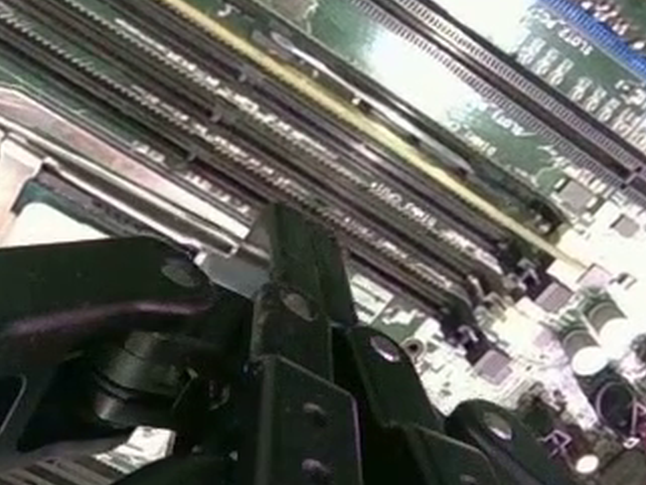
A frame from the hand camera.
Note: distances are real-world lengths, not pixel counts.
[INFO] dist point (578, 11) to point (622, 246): 2.4 inches.
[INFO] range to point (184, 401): 4.5 inches.
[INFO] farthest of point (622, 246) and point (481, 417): Point (622, 246).
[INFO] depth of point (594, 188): 7.3 inches.
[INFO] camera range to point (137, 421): 4.3 inches.
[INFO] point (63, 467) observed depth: 8.3 inches.
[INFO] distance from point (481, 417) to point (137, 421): 2.1 inches.
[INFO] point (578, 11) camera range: 6.3 inches.
